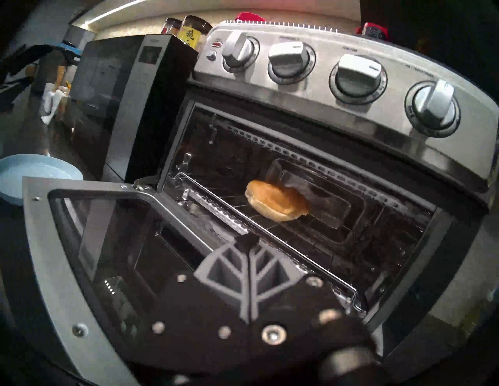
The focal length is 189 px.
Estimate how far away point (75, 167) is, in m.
0.34
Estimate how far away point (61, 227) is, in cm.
14.1
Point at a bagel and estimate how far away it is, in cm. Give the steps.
Pixel: (274, 201)
Opposite edges: (244, 196), (309, 210)
Size in the image = sqrt((309 - 244)^2 + (210 - 196)^2) = 66 px
Actual size ≈ 9.5 cm
Distance from the camera = focal length * actual size / size in the image = 189 * 9.5 / 66 = 27.2 cm
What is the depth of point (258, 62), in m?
0.20
